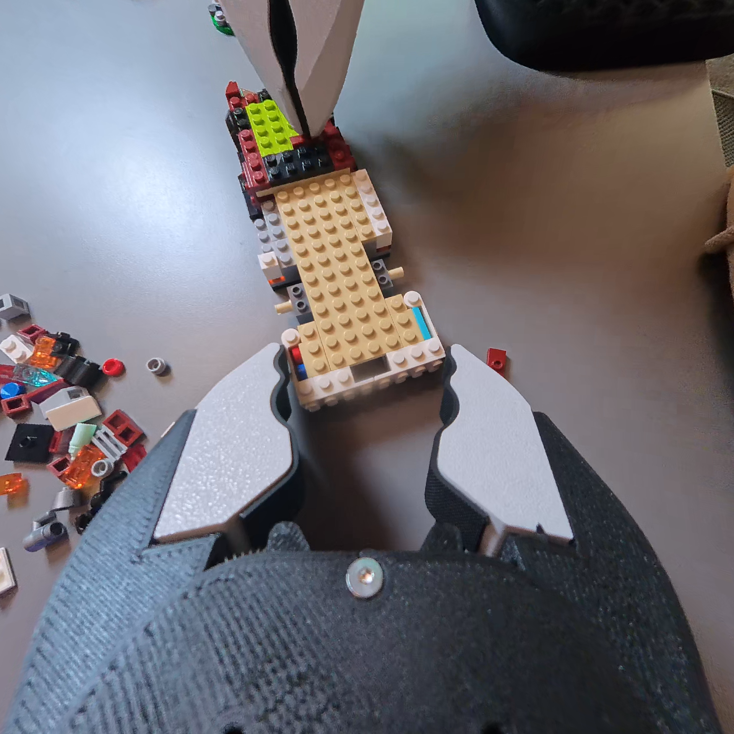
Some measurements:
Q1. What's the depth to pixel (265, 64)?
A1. About 12.8 cm.

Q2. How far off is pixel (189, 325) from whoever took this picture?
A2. About 15.4 cm.

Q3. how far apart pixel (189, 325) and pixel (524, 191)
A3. About 19.9 cm.

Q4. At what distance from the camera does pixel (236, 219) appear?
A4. About 17.1 cm.

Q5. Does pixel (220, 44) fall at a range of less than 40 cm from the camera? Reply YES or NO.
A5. YES.

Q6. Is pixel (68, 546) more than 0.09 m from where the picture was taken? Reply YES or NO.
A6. YES.

